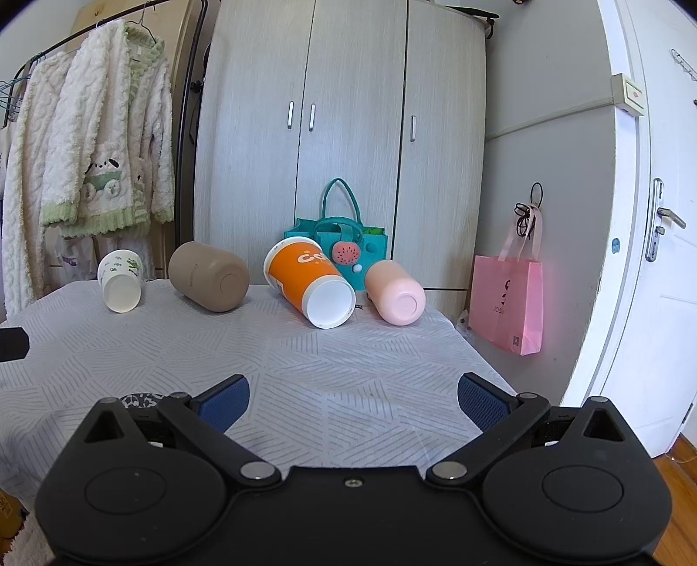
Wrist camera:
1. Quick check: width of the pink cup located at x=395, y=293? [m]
0.056
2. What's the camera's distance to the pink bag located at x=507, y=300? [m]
0.889
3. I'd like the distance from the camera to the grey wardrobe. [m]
0.998
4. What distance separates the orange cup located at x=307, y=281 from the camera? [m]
0.345
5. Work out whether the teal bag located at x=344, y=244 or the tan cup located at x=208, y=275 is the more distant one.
teal bag
